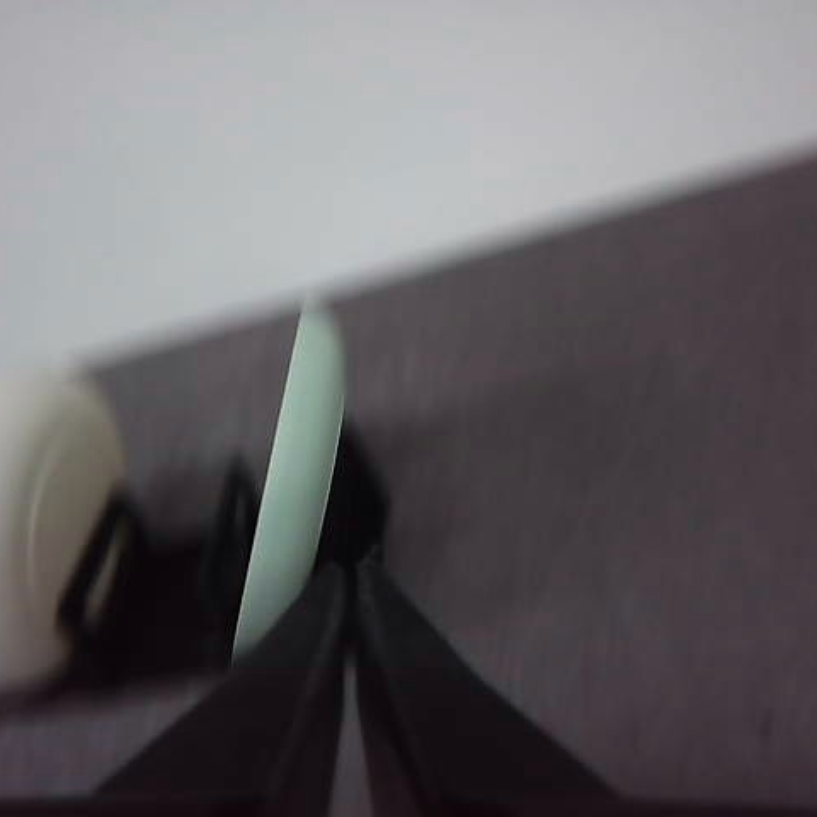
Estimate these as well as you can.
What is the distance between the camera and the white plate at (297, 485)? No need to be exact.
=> approximately 331 millimeters
